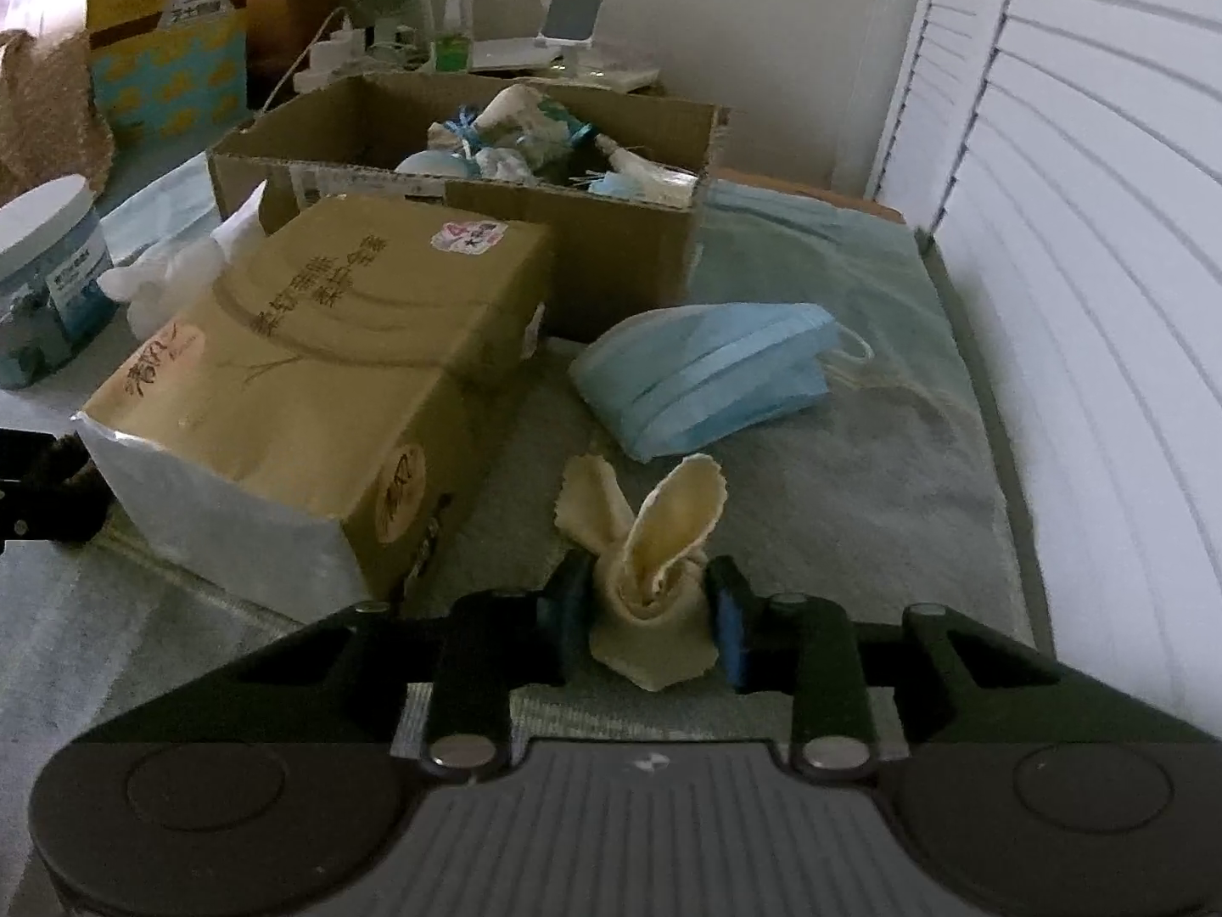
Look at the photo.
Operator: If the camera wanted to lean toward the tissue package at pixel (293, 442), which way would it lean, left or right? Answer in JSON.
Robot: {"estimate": "left"}
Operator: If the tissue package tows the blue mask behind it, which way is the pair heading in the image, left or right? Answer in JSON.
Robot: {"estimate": "left"}
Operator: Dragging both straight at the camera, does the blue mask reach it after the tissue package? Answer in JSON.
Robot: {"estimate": "yes"}
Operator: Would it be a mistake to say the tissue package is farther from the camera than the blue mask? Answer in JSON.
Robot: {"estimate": "yes"}
